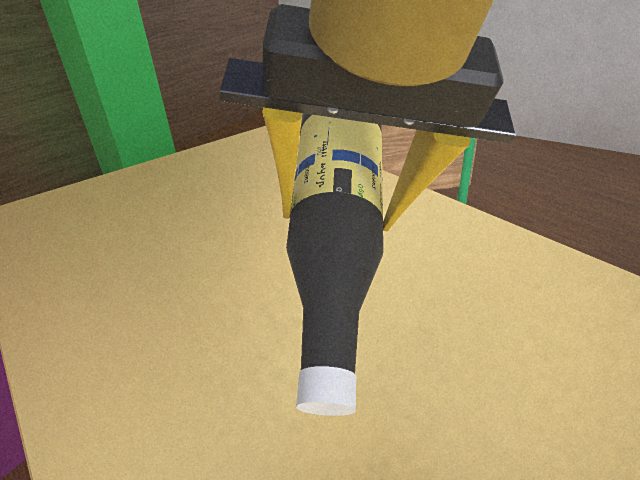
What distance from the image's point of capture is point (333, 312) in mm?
231

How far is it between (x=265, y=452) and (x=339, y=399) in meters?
0.197

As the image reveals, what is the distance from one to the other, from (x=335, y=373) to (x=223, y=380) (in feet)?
0.827

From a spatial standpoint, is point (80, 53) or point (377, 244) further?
point (80, 53)

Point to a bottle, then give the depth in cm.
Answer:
(334,252), 24.1 cm

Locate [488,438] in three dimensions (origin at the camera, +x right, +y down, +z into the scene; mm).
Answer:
(142, 167, 367)

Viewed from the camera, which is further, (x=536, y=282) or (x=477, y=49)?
(x=536, y=282)

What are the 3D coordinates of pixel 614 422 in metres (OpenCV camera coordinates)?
(0.252, 0.156, 0.372)

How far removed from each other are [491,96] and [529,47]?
3003 millimetres

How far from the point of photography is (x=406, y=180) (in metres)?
0.235

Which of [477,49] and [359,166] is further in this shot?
[359,166]

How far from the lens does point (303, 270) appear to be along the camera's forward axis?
246 mm

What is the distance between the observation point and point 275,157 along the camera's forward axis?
0.709ft

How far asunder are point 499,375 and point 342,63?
0.366 m

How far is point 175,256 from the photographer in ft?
2.022

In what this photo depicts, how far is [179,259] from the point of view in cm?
61.0

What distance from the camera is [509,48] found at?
2.745 meters

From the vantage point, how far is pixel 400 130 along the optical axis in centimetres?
115.1
